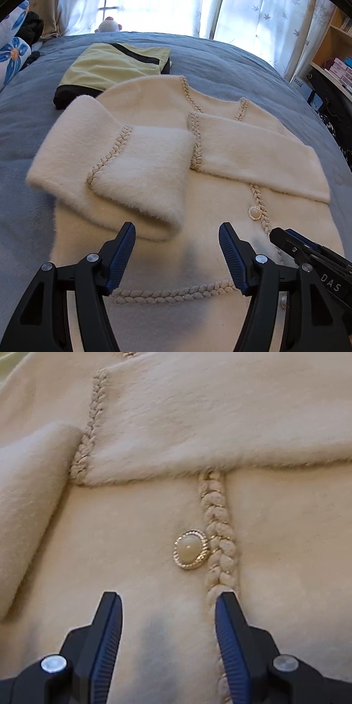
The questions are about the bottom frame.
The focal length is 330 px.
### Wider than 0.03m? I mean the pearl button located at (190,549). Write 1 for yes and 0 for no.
0

